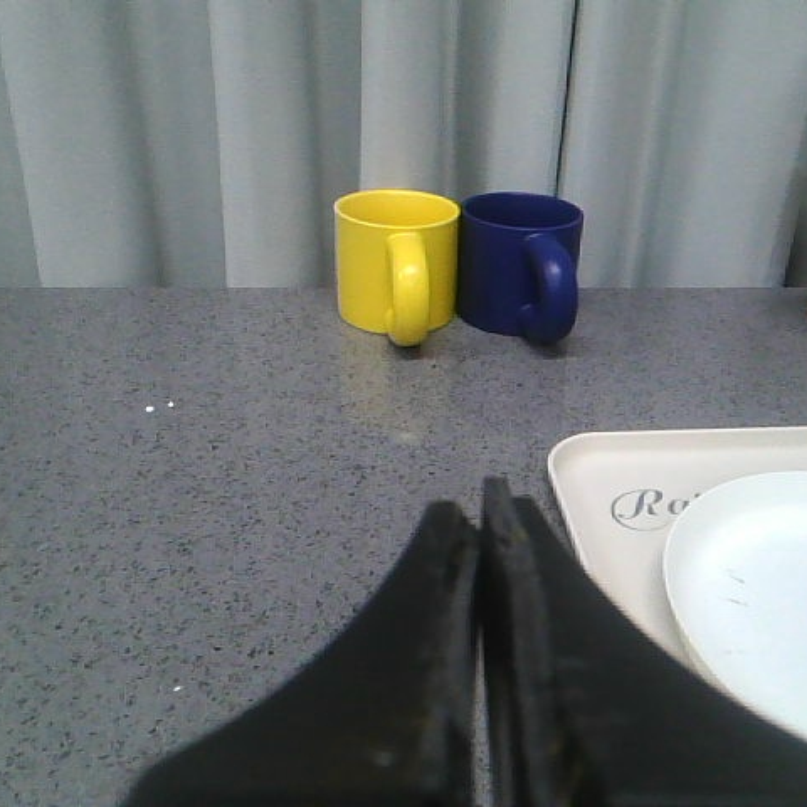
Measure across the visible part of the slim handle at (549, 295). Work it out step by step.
True span: about 7.2 cm
Opposite edges: (546, 343), (553, 238)
Span in the image = sqrt((553 - 546)^2 + (343 - 238)^2) = 105 px
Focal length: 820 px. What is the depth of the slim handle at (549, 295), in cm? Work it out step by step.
Distance from the camera = focal length * true span / span in the image = 820 * 7.2 / 105 = 56.2 cm
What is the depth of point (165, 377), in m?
0.515
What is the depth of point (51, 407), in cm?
47.7
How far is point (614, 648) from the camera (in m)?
0.078
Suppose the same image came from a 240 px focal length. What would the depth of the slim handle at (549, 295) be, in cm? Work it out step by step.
Distance from the camera = focal length * true span / span in the image = 240 * 7.2 / 105 = 16.5 cm
